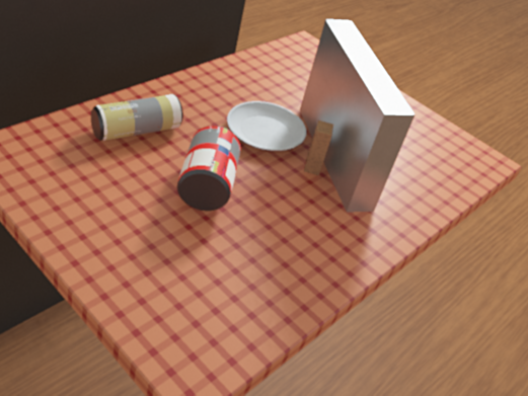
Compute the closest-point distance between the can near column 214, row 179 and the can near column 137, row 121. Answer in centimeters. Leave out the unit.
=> 6.1
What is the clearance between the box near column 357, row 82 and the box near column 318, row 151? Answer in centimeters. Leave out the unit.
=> 0.6
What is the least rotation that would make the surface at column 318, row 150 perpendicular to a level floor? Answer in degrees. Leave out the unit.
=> 0
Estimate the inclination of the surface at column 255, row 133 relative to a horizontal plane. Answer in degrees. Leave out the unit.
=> 0
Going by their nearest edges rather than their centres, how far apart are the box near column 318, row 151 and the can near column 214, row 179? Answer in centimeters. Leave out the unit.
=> 10.9
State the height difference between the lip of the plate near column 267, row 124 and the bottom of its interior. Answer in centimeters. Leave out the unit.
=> 1.4
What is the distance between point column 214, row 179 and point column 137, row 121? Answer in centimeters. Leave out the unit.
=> 18.4
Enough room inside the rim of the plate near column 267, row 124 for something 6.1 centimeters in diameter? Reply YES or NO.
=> YES
